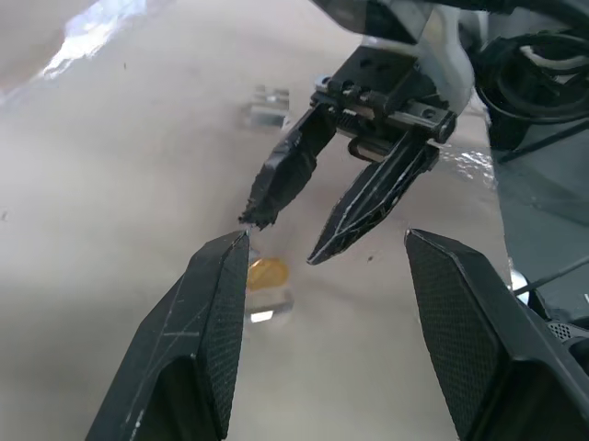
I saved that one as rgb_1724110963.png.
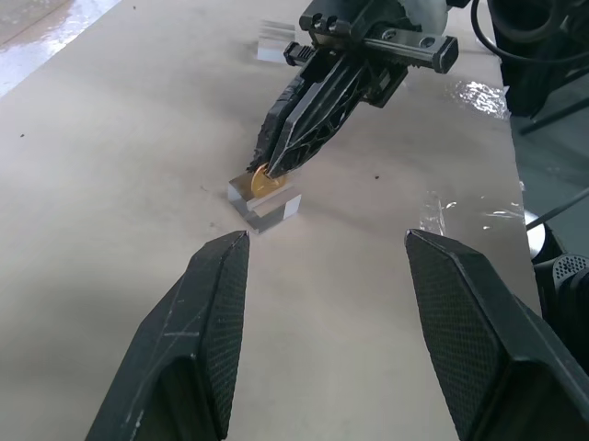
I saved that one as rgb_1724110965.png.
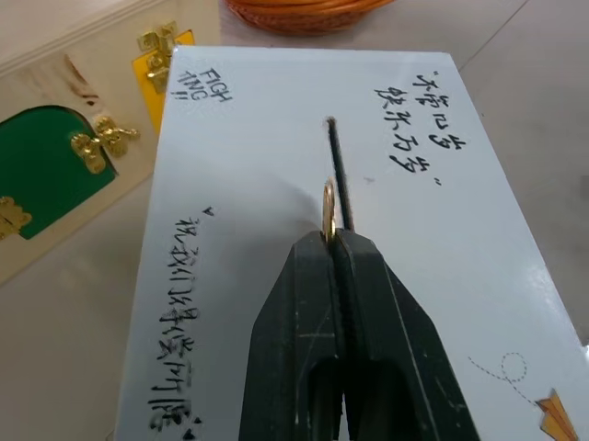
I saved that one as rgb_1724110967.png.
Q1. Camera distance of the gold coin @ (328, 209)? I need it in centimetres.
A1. About 10.9 cm.

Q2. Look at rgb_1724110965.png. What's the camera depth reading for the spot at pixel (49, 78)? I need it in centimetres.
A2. About 23.2 cm.

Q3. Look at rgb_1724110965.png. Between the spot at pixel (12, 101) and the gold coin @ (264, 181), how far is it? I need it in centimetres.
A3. About 16.4 cm.

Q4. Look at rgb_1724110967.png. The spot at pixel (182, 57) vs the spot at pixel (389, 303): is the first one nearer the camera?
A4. No.

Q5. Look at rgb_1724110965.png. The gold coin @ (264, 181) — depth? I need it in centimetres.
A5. About 19.2 cm.

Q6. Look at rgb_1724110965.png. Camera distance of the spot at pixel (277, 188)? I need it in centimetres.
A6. About 19.7 cm.

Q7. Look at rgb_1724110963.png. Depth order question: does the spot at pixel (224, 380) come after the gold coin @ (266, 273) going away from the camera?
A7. No.

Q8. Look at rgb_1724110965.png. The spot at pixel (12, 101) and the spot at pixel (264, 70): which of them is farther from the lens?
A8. The spot at pixel (264, 70).

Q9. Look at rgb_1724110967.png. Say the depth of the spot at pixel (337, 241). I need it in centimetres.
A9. About 9.5 cm.

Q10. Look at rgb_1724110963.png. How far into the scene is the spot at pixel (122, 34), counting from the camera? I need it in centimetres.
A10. About 31.9 cm.

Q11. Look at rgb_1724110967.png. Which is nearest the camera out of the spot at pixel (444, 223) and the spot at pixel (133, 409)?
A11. The spot at pixel (133, 409).

